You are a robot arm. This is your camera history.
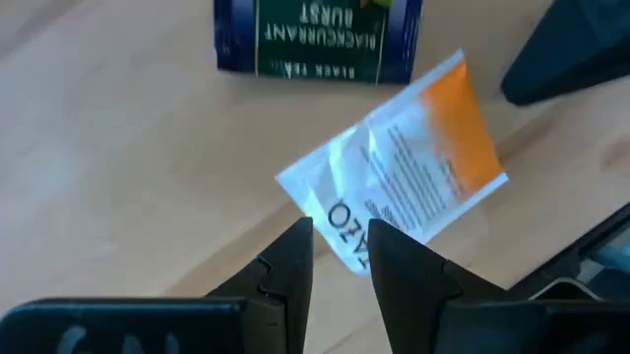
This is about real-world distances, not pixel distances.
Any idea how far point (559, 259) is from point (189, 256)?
19.4cm

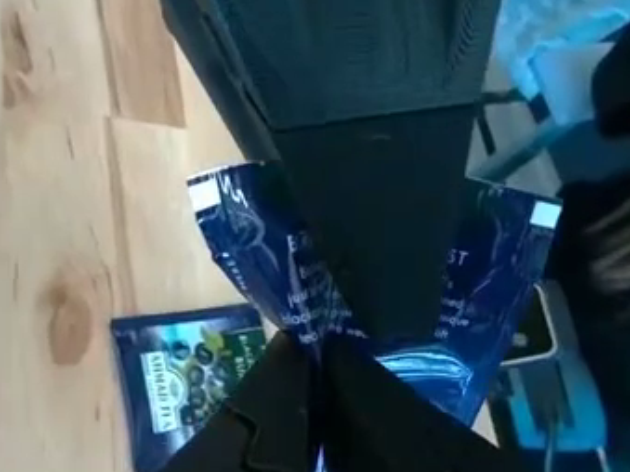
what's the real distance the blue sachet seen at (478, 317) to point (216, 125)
23.9cm

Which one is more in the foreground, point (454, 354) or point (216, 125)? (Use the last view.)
point (454, 354)

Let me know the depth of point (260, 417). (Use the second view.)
7.1cm

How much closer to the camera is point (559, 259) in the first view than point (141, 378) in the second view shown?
6.2cm

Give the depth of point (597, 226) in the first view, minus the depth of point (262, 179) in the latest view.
8.4cm

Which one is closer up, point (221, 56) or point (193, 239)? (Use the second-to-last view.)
point (221, 56)

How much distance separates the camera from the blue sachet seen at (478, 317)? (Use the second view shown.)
10.6cm

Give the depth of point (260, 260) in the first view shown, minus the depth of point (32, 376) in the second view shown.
-14.3cm

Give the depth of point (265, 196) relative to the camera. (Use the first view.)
11.1cm

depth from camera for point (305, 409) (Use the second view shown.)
7.6cm

